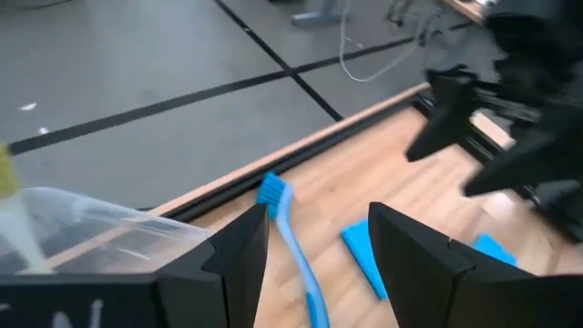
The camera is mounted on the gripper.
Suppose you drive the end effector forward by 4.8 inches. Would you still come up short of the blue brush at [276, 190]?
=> Yes
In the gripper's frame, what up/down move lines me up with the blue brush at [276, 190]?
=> 4.6 inches down
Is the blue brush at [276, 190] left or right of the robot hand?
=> Left
